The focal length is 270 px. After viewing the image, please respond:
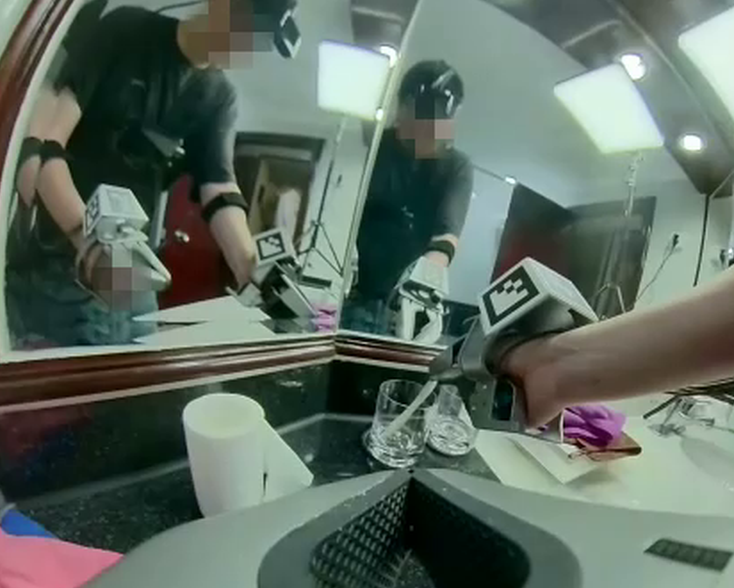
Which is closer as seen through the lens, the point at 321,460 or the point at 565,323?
the point at 565,323

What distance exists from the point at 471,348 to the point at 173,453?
32.2cm

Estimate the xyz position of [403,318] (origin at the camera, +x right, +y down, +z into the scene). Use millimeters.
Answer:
(56, 36, 409)

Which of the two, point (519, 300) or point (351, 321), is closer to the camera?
point (519, 300)

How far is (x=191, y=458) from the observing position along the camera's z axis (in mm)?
171

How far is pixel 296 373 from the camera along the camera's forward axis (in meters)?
0.338

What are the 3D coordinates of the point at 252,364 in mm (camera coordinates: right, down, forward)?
(-130, 76, 288)

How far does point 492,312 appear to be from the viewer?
226 mm

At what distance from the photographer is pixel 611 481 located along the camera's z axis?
260mm

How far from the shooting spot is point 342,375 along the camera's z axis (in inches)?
15.18

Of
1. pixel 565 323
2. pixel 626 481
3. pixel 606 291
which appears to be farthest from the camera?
pixel 606 291

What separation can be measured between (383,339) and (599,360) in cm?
29.0

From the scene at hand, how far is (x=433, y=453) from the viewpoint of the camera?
33.3cm

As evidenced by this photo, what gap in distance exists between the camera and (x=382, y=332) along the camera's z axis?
40.0 centimetres

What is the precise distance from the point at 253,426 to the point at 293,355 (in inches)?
5.44

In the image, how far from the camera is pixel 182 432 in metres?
0.233

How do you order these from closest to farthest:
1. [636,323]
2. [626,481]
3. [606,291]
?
[636,323]
[626,481]
[606,291]

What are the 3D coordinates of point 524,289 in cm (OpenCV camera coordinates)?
(13.5, -0.7, 20.8)

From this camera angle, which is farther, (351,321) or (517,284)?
(351,321)

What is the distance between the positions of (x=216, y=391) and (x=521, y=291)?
316 mm

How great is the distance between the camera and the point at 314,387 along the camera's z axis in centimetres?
36.5

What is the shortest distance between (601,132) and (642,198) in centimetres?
97.3

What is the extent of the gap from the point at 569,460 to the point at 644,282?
5.553ft
